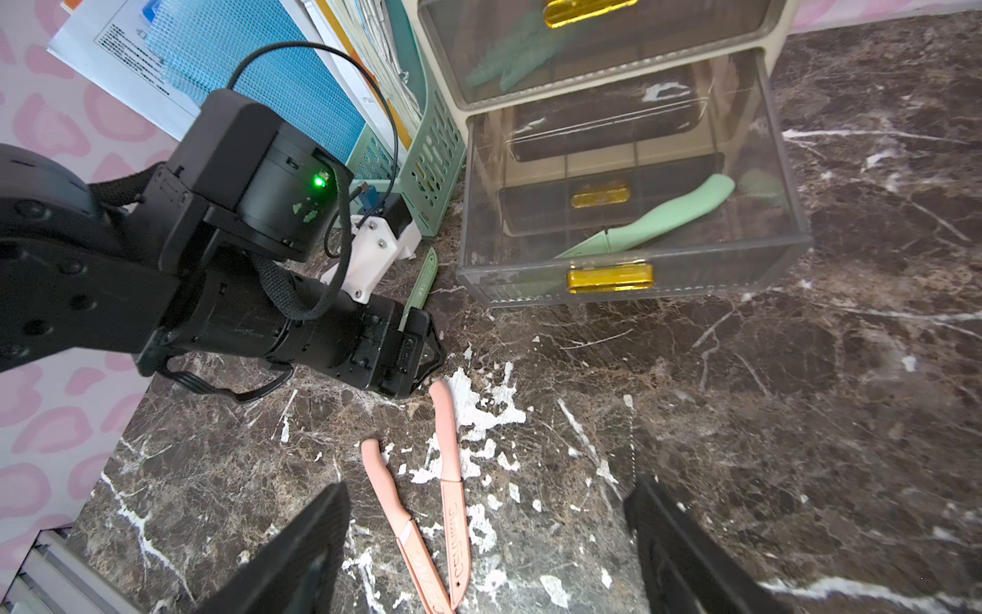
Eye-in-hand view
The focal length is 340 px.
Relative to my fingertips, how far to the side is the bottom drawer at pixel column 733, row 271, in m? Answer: right: 0.141
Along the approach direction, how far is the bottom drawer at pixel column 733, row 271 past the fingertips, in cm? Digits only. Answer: 12.6
